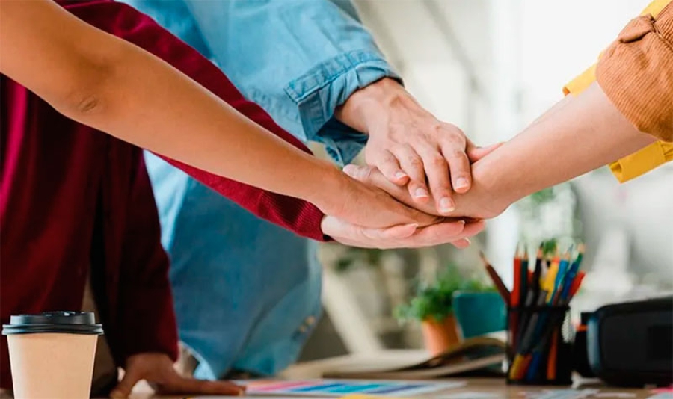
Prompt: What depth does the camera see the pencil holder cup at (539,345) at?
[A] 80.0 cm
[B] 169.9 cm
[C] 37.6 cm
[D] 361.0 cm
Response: [B] 169.9 cm

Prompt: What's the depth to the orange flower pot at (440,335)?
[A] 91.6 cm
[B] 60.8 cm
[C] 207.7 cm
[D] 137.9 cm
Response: [C] 207.7 cm

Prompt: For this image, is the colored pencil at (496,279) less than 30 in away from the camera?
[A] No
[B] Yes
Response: [A] No

